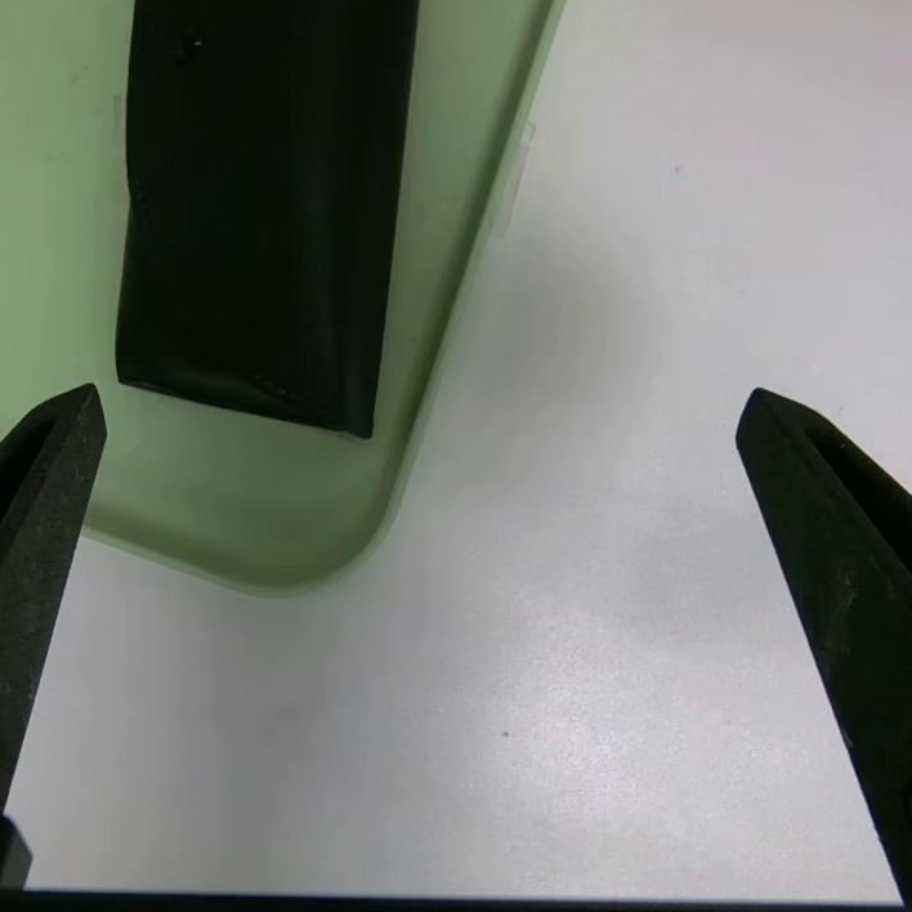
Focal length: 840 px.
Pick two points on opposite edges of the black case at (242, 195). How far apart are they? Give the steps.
True size ≈ 6.5 cm
Edge pixels: (128, 184), (394, 211)
Apparent size = sqrt((394 - 128)^2 + (211 - 184)^2) = 267 px
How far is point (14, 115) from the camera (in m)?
0.23
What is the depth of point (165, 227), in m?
0.20
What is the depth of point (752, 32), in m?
0.21
